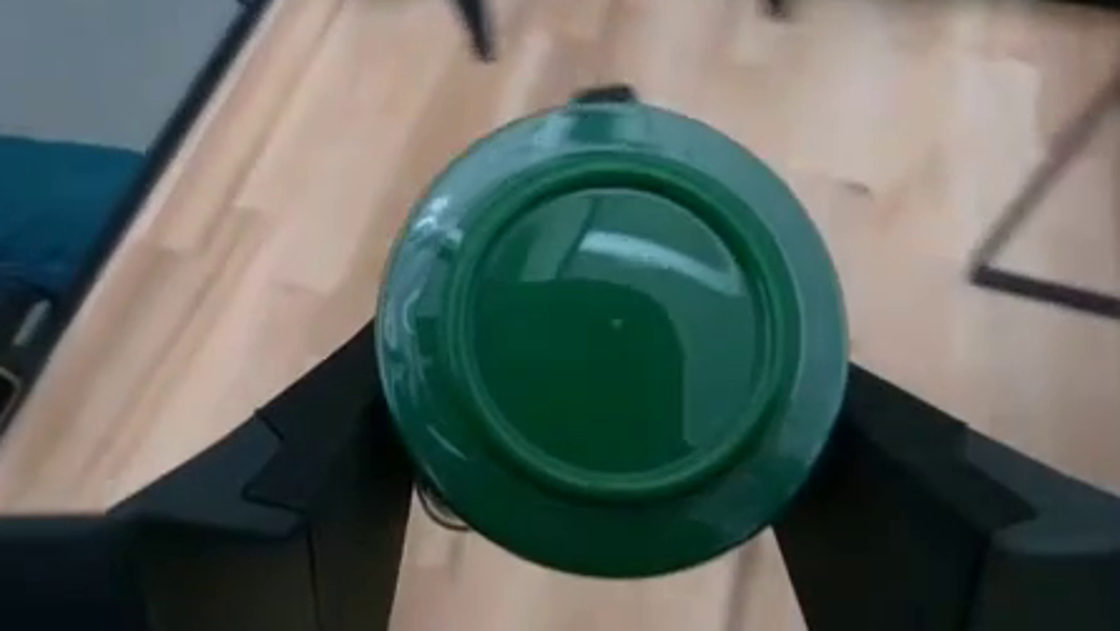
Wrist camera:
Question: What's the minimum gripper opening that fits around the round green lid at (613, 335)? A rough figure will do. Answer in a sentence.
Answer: The physical width of the round green lid at (613, 335) comes out to 5 cm.

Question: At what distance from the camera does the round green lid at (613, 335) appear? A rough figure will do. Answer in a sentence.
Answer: The camera is separated from the round green lid at (613, 335) by 8 cm.

